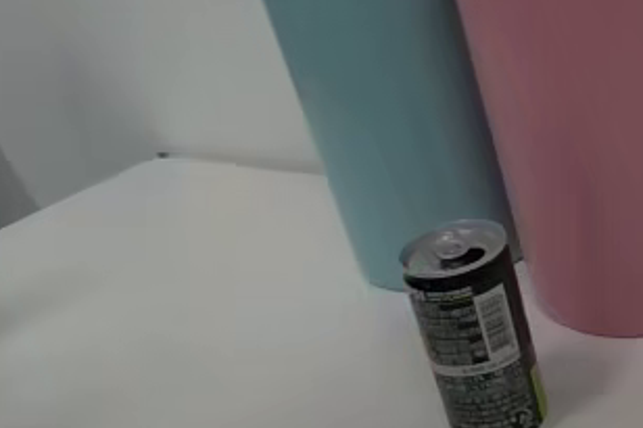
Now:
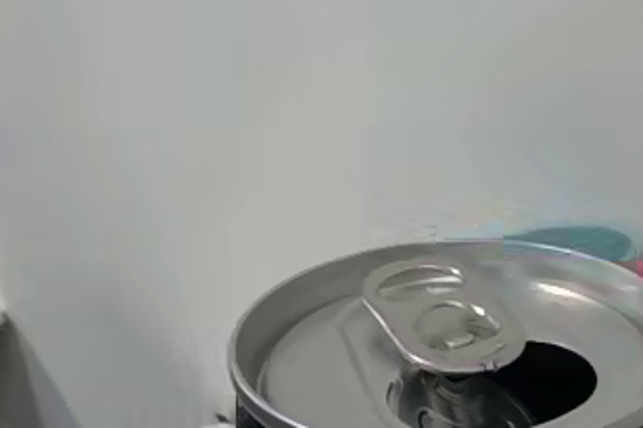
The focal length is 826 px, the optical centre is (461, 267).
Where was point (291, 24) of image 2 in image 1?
out of view
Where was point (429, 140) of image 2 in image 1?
out of view
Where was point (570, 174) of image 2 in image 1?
out of view
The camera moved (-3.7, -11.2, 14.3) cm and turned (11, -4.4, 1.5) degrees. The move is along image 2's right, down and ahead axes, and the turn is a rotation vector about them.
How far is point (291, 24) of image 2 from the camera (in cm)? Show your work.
Same point in image 1: out of view, so can't triangulate
Depth by eye ≈ 60.3 cm
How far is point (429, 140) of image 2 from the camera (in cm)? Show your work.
Same point in image 1: out of view, so can't triangulate
Depth by eye ≈ 54.8 cm
